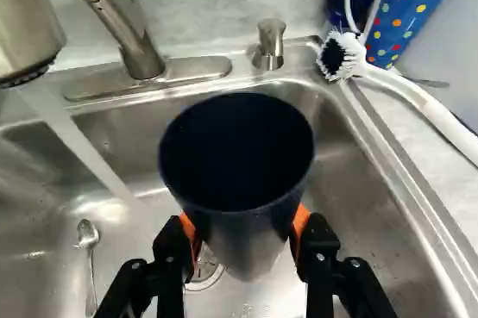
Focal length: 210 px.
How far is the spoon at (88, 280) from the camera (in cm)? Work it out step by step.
Real size ~ 16.8 cm
Opposite edges: (88, 220), (88, 316)
Size in pixels = 316 - 220 = 96 px
Depth = focal length * real size / size in pixels = 210 * 16.8 / 96 = 36.8 cm
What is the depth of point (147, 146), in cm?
36.9
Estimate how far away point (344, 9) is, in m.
0.30
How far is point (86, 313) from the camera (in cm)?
35.1
